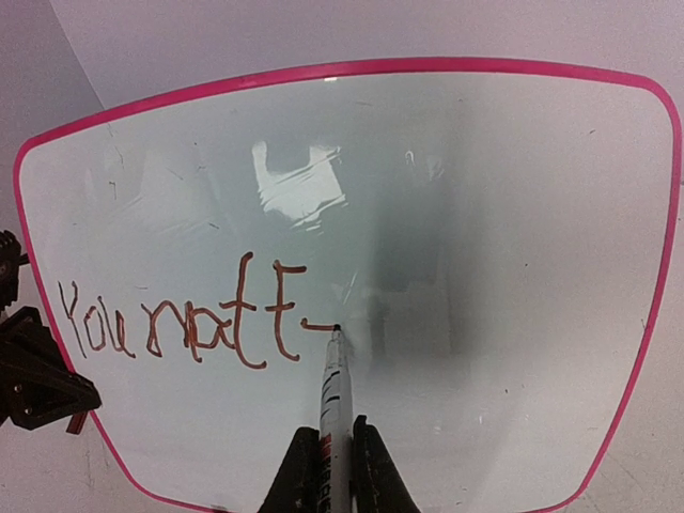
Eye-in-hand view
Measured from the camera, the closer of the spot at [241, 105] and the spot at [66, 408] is the spot at [241, 105].
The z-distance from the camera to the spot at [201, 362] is 175 mm.
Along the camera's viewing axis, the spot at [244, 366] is 172 mm out.
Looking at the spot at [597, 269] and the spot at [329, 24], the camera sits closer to the spot at [597, 269].
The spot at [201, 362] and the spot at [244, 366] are 24 mm apart.
